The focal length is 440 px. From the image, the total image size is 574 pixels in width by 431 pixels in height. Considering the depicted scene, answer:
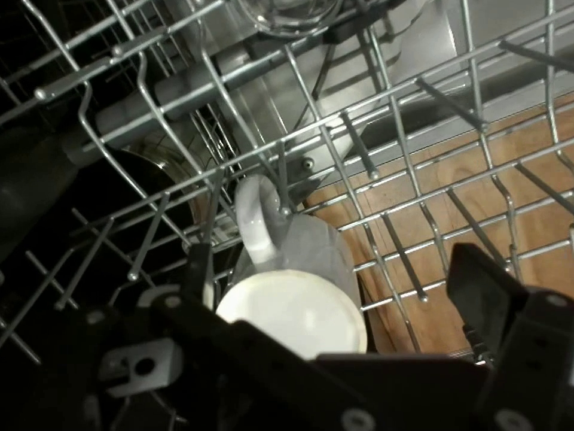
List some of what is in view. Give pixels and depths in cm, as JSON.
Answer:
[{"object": "mug", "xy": [299, 315], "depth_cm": 21.9}]

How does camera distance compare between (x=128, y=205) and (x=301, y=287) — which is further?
(x=128, y=205)

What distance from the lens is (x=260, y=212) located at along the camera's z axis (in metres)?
0.230

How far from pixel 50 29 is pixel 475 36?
0.258m

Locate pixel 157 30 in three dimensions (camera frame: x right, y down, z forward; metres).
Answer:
(-0.075, -0.106, 0.248)

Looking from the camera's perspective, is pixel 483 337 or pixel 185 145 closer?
pixel 483 337

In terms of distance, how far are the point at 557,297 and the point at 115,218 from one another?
247 mm

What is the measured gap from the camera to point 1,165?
228 millimetres

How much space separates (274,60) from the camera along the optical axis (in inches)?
9.47

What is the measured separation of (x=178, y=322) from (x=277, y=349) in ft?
0.094

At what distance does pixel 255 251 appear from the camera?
0.229 m

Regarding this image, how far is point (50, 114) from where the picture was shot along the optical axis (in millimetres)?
266

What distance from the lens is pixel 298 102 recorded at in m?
0.302

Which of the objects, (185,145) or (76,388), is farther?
(185,145)

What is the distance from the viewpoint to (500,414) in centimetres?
7.4

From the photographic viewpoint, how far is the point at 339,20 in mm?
225

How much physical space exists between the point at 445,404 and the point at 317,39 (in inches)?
7.76

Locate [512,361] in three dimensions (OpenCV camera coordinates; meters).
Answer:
(0.044, 0.029, 0.090)
